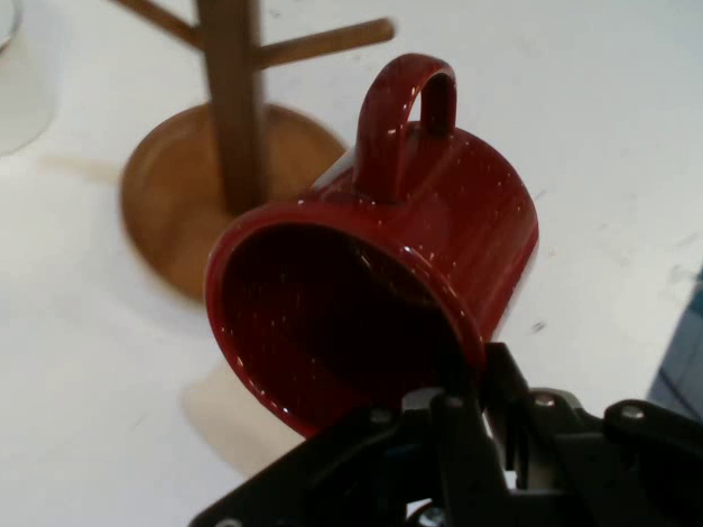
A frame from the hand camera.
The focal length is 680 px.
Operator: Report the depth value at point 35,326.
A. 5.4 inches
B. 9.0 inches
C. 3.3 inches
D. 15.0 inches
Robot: D
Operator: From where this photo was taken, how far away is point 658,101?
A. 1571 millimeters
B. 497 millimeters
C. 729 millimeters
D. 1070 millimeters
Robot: B
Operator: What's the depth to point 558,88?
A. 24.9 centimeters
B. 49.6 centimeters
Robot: B
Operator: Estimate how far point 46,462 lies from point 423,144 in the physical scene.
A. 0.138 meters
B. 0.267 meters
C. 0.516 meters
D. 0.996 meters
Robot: B
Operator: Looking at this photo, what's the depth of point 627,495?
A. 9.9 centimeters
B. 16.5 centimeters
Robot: A
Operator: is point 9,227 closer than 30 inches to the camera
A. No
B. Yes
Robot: B
